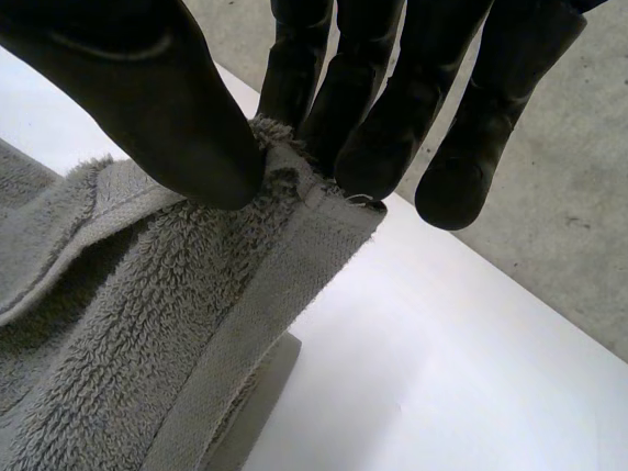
Q1. Point to the table.
A1. column 435, row 390

Q2. Answer this for the image: the point at column 507, row 443 closer to the camera than the point at column 257, row 85?
A2. yes

